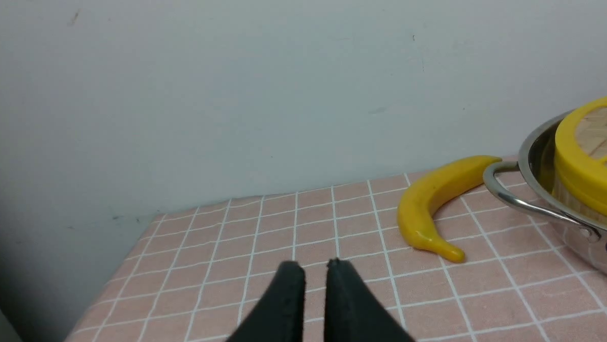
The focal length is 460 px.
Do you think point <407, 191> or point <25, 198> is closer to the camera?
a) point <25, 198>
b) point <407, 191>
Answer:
b) point <407, 191>
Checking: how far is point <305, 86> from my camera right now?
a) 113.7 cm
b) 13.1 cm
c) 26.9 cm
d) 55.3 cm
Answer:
d) 55.3 cm
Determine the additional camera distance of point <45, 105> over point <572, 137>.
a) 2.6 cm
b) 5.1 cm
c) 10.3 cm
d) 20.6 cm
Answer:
d) 20.6 cm
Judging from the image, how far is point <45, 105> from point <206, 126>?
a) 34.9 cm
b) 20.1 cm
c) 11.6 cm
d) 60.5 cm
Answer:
b) 20.1 cm
